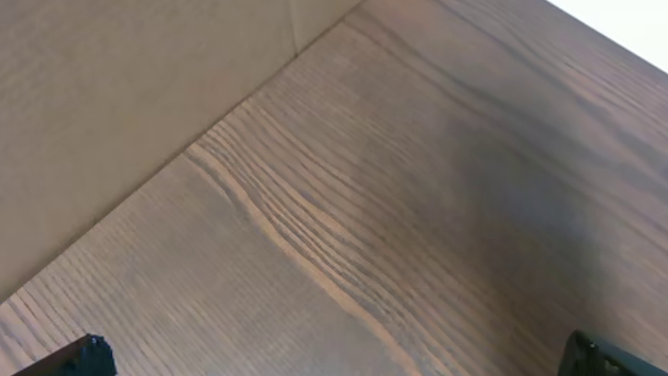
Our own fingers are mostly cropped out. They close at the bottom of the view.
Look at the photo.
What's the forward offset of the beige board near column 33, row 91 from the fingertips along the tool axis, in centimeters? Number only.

18.1

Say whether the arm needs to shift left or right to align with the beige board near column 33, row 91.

left

